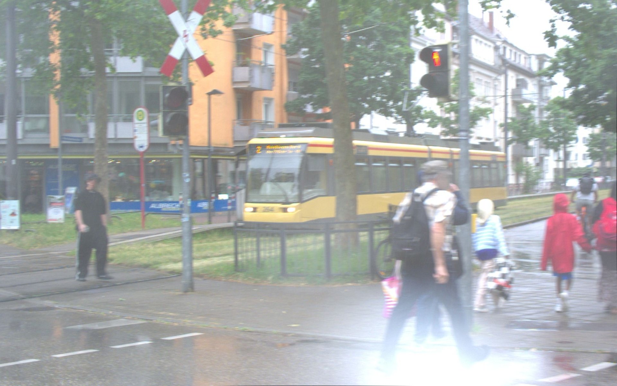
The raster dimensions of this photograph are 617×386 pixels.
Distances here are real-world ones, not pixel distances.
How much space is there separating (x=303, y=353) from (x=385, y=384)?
1.76 m

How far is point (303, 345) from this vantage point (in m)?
10.8

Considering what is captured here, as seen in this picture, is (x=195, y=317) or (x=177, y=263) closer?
(x=195, y=317)

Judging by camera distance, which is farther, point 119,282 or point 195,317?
point 119,282

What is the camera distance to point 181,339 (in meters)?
11.5

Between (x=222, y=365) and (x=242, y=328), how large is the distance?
109 inches

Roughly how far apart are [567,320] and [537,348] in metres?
2.21

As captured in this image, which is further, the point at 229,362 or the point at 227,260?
the point at 227,260

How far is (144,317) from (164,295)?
2444mm

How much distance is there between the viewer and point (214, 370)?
31.2ft

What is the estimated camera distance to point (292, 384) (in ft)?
28.5

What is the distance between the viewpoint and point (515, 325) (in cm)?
1225

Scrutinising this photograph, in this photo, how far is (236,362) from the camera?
9.80 metres

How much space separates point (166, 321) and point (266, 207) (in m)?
19.3

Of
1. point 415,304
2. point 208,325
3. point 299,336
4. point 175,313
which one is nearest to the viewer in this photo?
point 415,304

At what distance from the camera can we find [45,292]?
56.3 feet

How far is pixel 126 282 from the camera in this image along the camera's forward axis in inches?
738

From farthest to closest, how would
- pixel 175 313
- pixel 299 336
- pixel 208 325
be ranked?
1. pixel 175 313
2. pixel 208 325
3. pixel 299 336

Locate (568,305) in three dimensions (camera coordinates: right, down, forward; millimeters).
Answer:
(3078, 1359, 12950)

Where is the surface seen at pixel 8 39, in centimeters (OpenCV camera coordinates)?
(-963, -481, 3556)

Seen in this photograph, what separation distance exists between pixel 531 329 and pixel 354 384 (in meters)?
4.15

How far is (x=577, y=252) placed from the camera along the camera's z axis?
42.3 ft

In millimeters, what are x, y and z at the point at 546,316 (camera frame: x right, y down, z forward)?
(2855, 1503, 13088)
